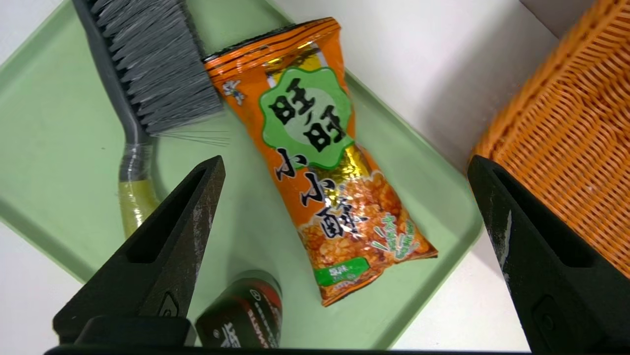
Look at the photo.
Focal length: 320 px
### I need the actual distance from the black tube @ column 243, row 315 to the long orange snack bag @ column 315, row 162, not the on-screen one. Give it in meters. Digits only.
0.109

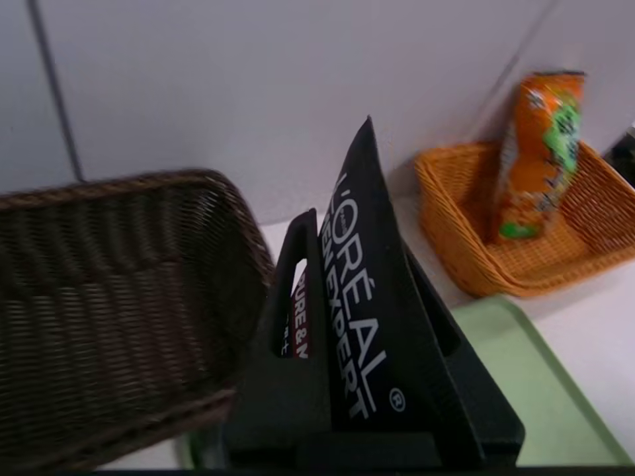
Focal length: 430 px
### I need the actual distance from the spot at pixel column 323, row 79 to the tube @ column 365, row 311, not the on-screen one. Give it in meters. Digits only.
0.302

